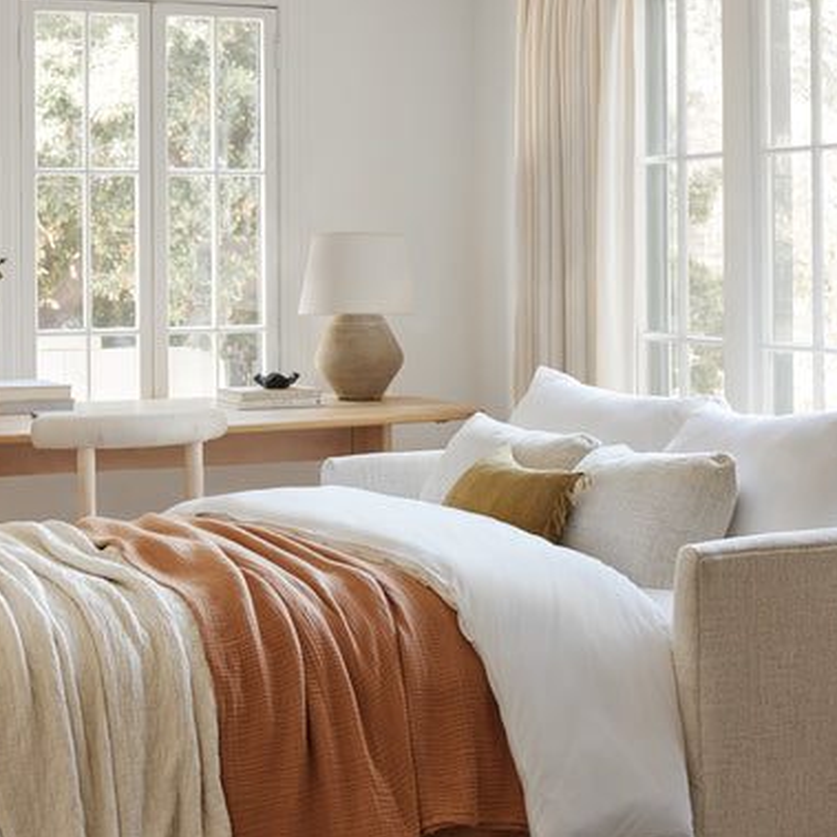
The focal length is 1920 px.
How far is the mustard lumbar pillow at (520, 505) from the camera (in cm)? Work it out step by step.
Edge pixels: (459, 475), (570, 512)
Real size: about 27.3 cm
Size in pixels = sqrt((570 - 459)^2 + (512 - 475)^2) = 117 px
Depth = focal length * real size / size in pixels = 1920 * 27.3 / 117 = 448.0 cm
